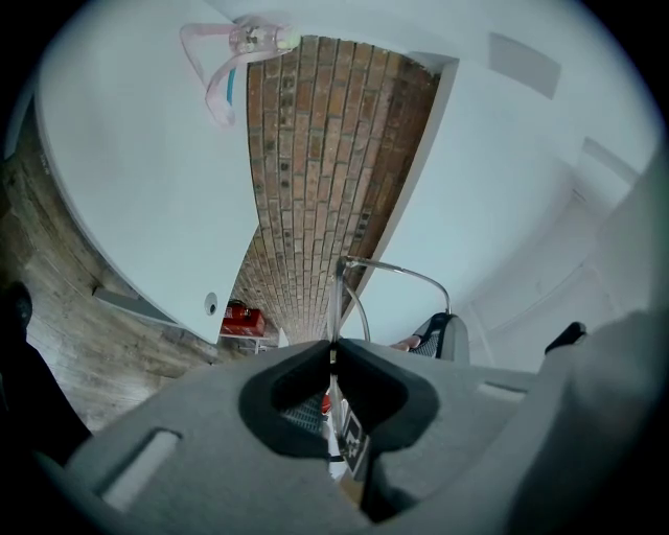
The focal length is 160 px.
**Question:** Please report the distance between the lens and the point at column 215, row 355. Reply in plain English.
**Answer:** The estimated depth of the point at column 215, row 355 from the camera is 67.4 inches.

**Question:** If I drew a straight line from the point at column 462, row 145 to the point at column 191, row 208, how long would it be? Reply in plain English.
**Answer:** Going straight from the point at column 462, row 145 to the point at column 191, row 208 covers 34.4 inches.

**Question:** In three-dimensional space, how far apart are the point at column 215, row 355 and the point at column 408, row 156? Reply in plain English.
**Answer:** From the point at column 215, row 355 to the point at column 408, row 156 it is 112.8 inches.

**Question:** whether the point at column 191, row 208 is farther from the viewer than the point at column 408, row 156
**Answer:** no

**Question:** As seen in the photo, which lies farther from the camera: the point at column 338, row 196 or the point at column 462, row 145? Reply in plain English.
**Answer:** Between the point at column 338, row 196 and the point at column 462, row 145, the greater distance from the camera belongs to the point at column 338, row 196.

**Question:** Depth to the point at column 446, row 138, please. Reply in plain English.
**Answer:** The point at column 446, row 138 sits 15.5 inches from the camera.

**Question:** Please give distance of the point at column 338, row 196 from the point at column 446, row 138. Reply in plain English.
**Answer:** The distance separating the point at column 338, row 196 and the point at column 446, row 138 is roughly 20.4 inches.

